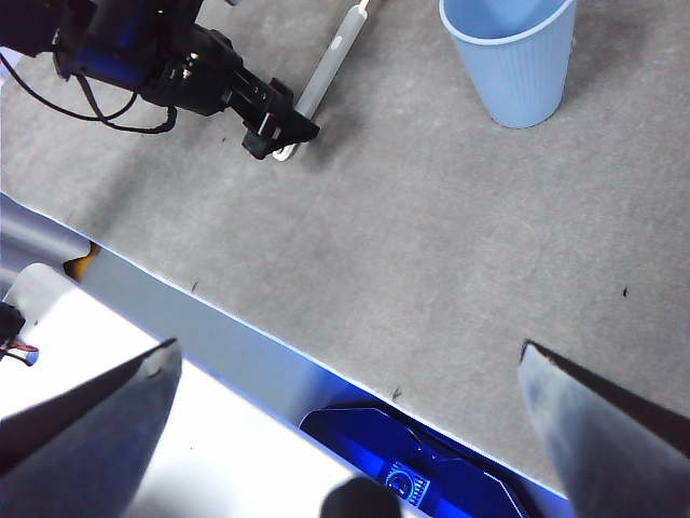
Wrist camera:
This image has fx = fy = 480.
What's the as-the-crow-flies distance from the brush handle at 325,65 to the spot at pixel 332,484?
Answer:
about 35.7cm
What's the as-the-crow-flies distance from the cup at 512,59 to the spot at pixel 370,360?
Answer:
about 22.1cm
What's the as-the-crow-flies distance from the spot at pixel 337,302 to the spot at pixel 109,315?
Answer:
about 25.0cm
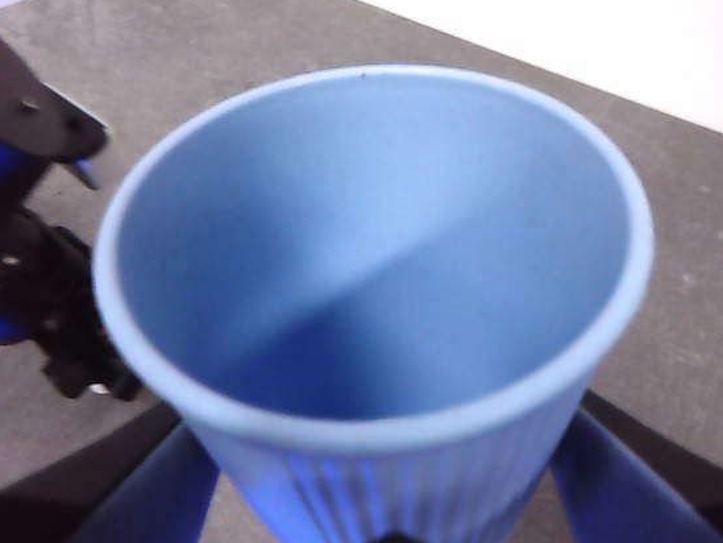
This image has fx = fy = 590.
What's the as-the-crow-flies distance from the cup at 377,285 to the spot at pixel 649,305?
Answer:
about 43.2cm
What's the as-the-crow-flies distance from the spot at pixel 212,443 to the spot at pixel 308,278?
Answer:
about 5.6cm
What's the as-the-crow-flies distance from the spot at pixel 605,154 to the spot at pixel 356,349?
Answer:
about 7.8cm
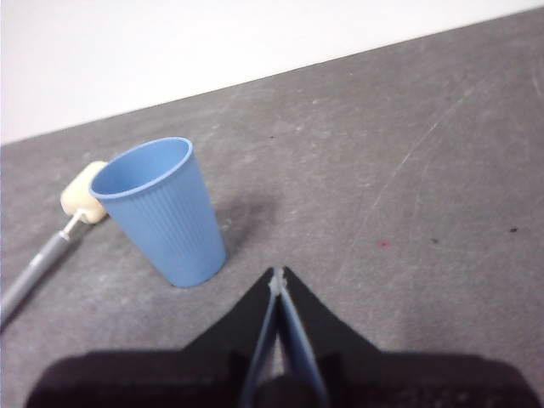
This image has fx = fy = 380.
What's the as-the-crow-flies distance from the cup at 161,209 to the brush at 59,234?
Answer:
about 22.0cm
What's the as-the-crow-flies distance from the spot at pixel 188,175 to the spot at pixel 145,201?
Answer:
about 3.5cm
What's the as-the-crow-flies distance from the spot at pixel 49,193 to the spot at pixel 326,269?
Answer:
about 50.2cm
